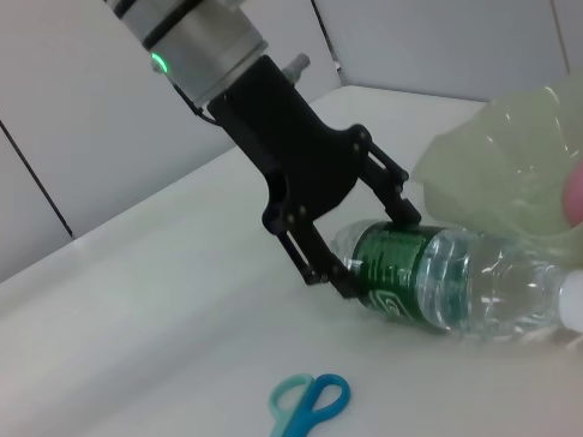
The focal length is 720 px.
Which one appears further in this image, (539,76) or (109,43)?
(109,43)

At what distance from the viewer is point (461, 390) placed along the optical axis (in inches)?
15.79

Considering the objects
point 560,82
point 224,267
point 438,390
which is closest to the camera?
point 438,390

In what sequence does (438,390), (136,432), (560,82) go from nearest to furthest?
(438,390) → (136,432) → (560,82)

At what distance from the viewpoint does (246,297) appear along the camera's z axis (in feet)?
1.909

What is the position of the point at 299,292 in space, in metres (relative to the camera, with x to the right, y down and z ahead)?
(0.006, 0.057, 0.557)

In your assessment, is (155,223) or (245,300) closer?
(245,300)

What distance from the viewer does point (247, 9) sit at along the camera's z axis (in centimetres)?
89.1

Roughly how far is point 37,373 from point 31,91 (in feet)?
1.176

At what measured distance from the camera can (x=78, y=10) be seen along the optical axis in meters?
0.818

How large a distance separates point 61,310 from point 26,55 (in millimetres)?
301

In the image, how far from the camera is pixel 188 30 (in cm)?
38.4

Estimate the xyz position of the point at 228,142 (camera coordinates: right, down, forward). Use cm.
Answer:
(-8.2, -9.9, 94.2)

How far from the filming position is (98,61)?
2.773 ft

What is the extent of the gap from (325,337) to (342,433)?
0.309 ft

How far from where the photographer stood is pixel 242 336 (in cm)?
53.4

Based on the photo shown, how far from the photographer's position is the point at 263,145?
40.1 cm

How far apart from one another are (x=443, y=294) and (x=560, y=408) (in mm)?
89

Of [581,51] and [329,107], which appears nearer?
[581,51]

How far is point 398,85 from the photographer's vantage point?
33.83 inches

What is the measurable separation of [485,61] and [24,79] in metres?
0.498

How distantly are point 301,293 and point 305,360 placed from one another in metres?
0.083

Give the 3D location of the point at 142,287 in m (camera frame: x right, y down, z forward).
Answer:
(-0.140, 0.065, 0.677)
